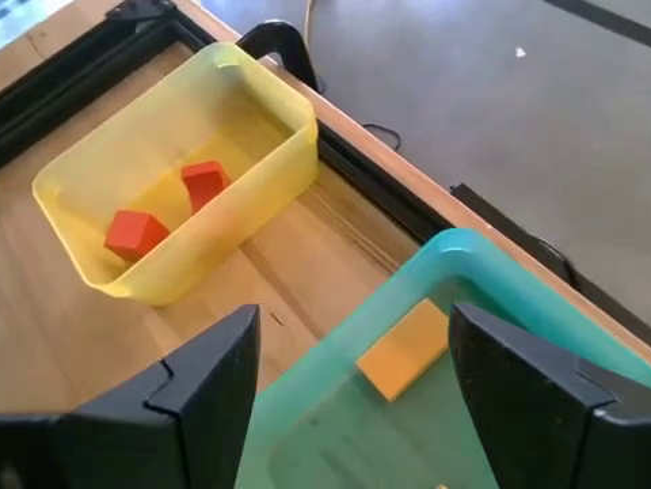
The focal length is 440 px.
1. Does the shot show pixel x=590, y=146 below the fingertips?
No.
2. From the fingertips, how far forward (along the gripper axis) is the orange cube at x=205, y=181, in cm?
Around 24.0 centimeters.
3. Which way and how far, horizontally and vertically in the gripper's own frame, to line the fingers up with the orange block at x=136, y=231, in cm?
Left by 14.5 centimeters; down by 4.7 centimeters.
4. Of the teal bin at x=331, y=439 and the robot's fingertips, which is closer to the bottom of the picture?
The teal bin at x=331, y=439.
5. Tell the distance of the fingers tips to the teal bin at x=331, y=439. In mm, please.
Around 186 millimeters.
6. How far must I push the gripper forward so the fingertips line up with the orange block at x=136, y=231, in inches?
Around 8.3 inches.
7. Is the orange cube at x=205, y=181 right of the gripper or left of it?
Left.
